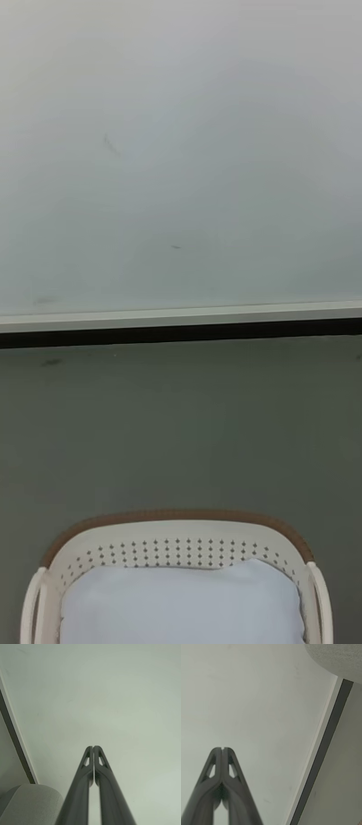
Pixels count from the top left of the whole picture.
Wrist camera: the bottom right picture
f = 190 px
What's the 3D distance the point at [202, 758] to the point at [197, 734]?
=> About 0.101 meters.
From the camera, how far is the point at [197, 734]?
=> Estimated at 0.642 meters.
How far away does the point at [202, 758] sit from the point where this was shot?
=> About 0.687 meters from the camera.
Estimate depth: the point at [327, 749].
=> 0.837 meters, roughly.
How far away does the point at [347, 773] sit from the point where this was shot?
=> The camera is 0.729 meters from the point at [347, 773].
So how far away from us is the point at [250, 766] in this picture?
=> It's 0.768 meters away.
